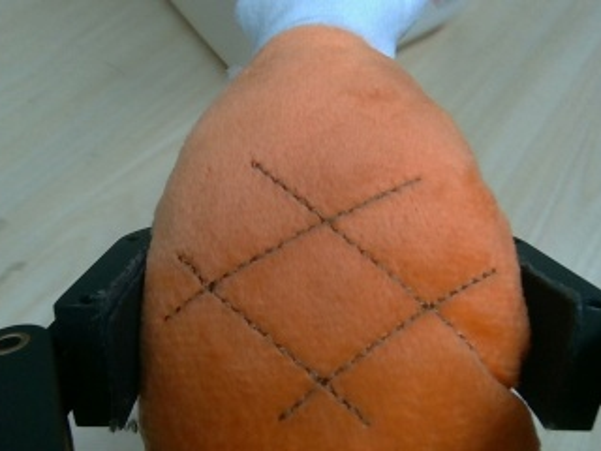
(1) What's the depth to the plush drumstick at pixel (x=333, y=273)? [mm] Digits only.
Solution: 62
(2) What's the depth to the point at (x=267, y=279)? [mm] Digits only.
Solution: 63
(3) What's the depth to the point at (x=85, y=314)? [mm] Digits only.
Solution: 62
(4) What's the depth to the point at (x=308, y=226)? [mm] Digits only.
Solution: 64
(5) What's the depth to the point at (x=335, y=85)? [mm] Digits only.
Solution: 72
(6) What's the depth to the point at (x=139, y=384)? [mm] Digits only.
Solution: 72
